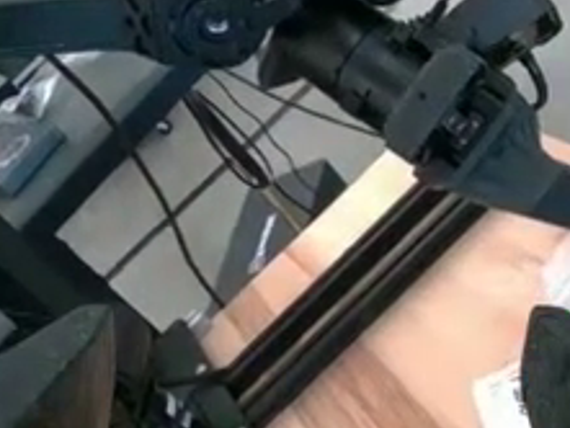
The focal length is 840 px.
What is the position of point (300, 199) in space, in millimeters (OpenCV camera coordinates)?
(34, -35, 2026)

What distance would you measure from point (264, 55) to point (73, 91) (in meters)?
0.707

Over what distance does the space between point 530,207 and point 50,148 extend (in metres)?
0.754

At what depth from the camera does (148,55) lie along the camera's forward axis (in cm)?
46.5

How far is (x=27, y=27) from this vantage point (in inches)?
18.18

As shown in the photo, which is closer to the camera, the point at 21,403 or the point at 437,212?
the point at 21,403

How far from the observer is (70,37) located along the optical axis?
464 millimetres

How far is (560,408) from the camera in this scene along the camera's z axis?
9.7cm

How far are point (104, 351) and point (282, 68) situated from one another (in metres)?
0.407

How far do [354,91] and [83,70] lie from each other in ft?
2.652

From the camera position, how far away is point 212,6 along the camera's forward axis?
0.441 metres

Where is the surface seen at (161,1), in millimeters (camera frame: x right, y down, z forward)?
(-67, -115, 446)

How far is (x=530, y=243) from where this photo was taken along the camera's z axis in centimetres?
65.0

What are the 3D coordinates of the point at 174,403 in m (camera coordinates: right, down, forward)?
(-0.092, 0.155, 0.684)

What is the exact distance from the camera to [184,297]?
2.589 metres

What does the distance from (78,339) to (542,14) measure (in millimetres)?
391

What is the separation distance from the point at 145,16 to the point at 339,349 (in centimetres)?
34.9

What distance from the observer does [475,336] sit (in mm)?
620

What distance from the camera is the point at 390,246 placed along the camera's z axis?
29.01 inches
